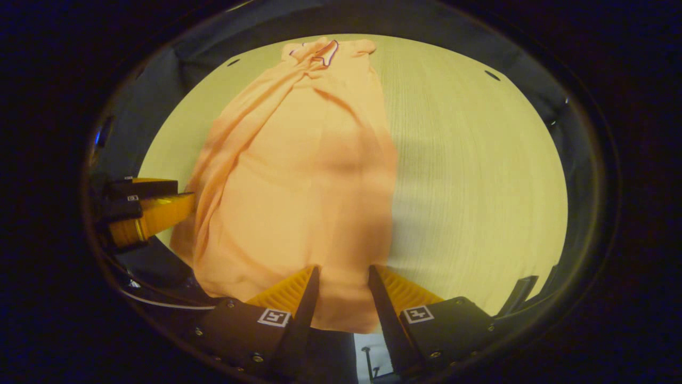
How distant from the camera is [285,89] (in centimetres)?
15.4

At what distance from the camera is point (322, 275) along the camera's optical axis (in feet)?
0.38

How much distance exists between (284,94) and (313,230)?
0.17 meters

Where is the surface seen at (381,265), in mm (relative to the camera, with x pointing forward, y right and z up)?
(115, 29, -58)

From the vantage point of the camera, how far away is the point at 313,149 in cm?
13.5

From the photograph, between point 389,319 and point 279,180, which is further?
point 279,180

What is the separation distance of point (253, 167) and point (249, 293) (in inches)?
5.27

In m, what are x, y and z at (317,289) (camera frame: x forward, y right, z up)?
(0.111, -0.019, -0.081)

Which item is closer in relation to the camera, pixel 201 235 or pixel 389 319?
pixel 389 319

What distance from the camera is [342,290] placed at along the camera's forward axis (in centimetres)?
11.3

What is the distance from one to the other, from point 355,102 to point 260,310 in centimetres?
19.2

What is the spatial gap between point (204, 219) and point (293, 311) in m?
0.14

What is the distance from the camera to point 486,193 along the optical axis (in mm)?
108

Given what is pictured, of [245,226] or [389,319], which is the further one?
[245,226]

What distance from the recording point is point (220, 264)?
12.5 cm

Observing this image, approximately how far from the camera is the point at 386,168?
123 millimetres

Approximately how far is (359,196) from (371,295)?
8.8 cm

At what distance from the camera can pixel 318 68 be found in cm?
15.6

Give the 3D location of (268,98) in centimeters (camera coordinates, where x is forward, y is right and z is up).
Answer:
(15.2, -8.4, 12.7)

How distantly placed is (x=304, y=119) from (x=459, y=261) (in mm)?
193

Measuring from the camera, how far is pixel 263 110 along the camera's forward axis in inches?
5.79
